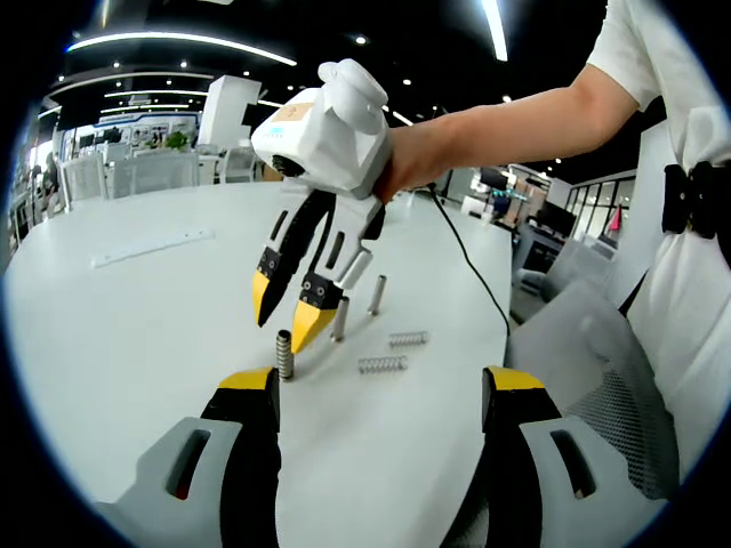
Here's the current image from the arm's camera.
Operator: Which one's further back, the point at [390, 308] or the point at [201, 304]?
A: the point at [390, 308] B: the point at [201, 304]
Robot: A
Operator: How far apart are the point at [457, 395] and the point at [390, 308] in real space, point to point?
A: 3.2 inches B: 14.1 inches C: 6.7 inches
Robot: C
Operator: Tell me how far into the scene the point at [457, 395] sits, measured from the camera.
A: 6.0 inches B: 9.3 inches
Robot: B
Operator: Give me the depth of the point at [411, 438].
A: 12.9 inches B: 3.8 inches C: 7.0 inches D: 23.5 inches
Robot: C
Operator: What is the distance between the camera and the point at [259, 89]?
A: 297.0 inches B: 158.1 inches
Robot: B
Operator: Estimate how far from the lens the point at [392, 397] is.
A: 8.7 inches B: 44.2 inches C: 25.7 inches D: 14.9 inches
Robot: A
